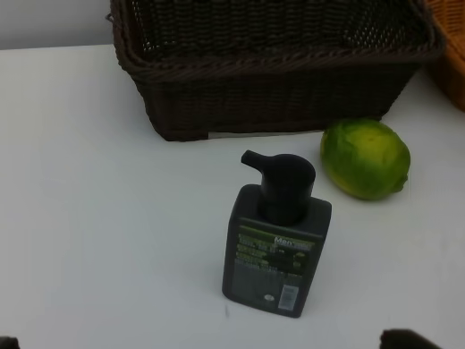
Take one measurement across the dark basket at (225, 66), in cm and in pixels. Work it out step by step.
True span ≈ 25.9 cm
Edges: (125, 70), (416, 70)
Span in pixels = 416 - 125 = 291 px
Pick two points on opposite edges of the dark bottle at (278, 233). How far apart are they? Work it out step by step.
True span ≈ 6.1 cm
Edges: (229, 223), (323, 242)
Span in pixels = √((323 - 229)² + (242 - 223)²) = 96 px
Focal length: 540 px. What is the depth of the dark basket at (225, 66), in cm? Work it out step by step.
Distance = focal length · true span / span in pixels = 540 · 25.9 / 291 = 48.1 cm
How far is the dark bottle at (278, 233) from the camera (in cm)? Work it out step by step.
Distance = focal length · true span / span in pixels = 540 · 6.1 / 96 = 34.3 cm
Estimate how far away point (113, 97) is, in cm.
58.1
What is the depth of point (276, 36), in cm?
62.1
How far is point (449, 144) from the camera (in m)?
0.539
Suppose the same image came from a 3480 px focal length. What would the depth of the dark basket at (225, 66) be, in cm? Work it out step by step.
Distance = focal length · true span / span in pixels = 3480 · 25.9 / 291 = 309.7 cm
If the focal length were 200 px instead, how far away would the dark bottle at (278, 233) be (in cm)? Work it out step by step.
Distance = focal length · true span / span in pixels = 200 · 6.1 / 96 = 12.7 cm
